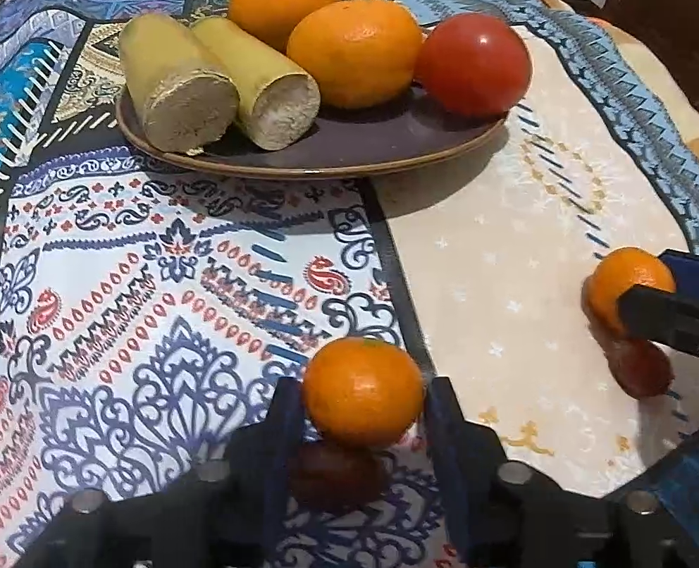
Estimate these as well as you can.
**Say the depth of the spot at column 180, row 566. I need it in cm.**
About 5 cm.

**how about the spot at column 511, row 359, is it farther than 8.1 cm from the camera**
Yep.

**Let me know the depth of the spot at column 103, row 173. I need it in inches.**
About 7 in.

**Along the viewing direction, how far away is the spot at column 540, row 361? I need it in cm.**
About 14 cm.

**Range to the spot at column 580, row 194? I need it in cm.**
About 20 cm.

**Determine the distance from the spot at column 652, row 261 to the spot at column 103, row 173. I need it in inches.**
About 9 in.

